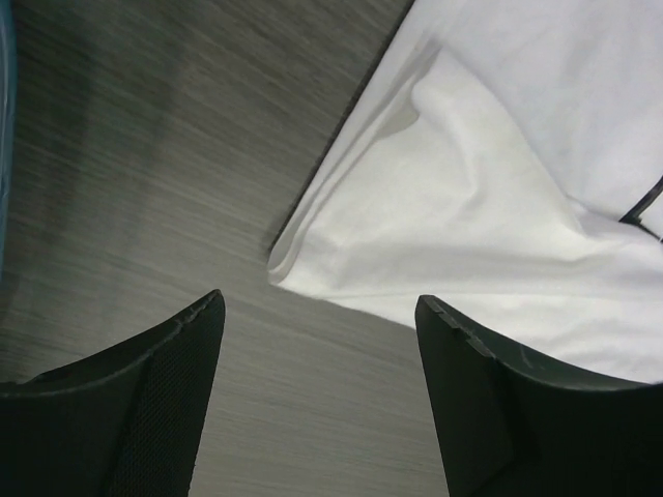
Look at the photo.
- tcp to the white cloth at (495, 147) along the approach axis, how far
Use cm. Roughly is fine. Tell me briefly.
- 10 centimeters from the fingertips.
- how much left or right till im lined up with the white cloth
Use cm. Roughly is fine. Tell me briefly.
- Something like 9 centimeters right.
